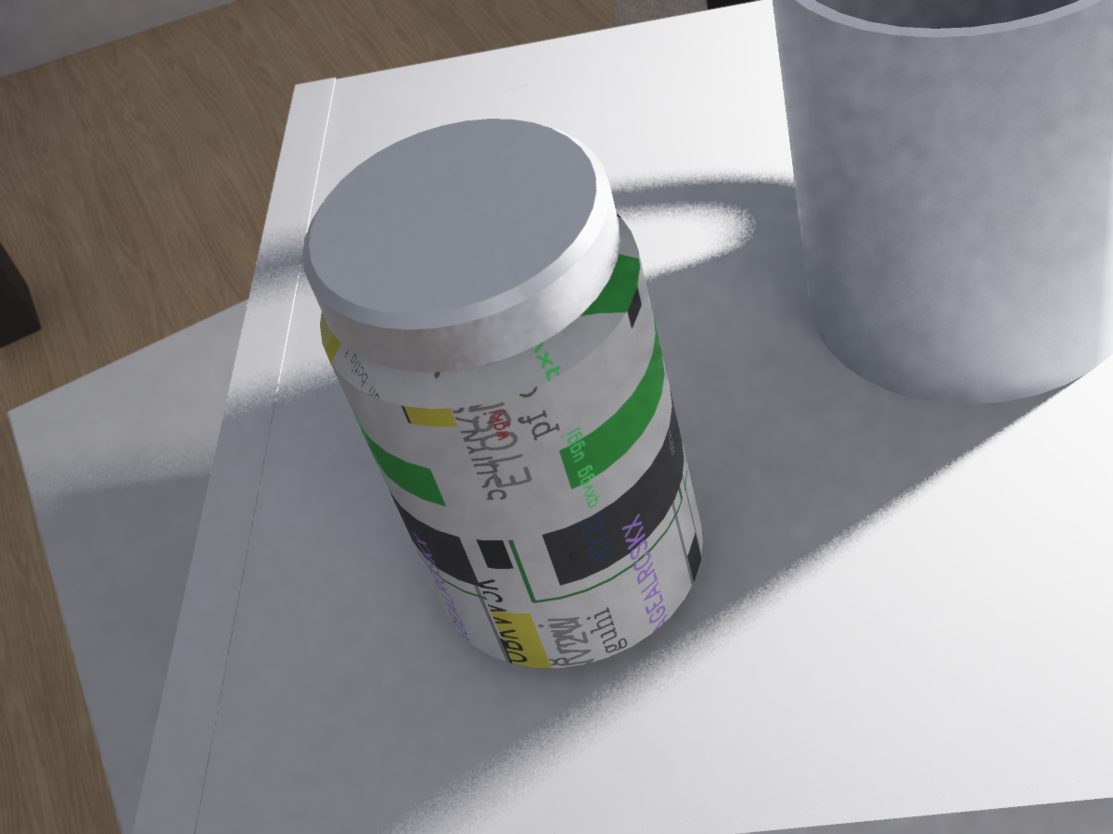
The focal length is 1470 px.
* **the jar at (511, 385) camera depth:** 10.6 inches.
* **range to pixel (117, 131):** 110.5 inches.
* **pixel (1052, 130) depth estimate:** 12.1 inches.
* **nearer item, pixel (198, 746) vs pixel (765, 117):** Pixel (198, 746).
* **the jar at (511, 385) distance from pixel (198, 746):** 5.4 inches.
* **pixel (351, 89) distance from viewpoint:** 20.7 inches.
